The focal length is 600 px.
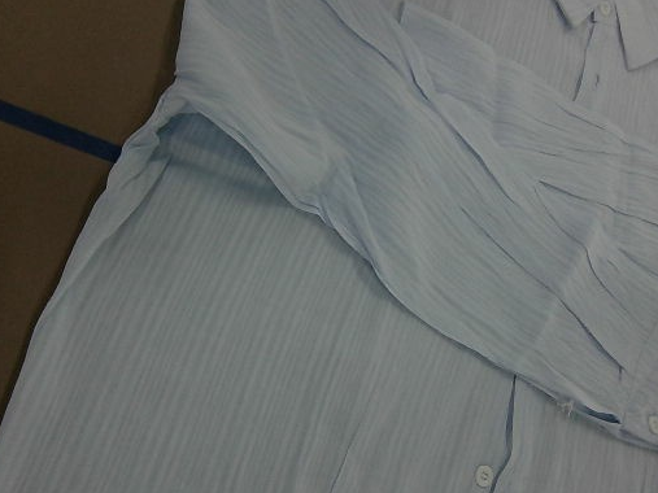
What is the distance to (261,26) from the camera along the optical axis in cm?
36.2

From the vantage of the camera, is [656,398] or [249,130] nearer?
[249,130]

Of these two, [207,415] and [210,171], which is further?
[210,171]

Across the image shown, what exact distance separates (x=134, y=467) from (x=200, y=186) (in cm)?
14.7

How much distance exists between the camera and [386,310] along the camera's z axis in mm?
356

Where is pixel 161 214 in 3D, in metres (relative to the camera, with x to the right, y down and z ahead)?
(-0.088, -0.017, 0.319)

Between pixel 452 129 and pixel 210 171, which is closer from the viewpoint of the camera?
pixel 210 171

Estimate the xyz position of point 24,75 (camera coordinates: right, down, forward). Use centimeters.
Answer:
(-15.4, -8.6, 30.9)

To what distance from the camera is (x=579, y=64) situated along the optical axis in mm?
456

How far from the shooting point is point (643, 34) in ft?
1.590

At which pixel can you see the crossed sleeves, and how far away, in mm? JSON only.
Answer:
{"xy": [466, 244], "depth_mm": 385}

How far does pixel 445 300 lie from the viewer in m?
0.372

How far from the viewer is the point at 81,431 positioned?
286 millimetres

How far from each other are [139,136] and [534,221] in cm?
25.7

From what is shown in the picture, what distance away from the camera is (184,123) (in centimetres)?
33.1

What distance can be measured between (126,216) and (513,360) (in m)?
0.246

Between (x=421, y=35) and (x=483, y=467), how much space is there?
27.9 cm

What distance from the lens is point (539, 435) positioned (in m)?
0.378
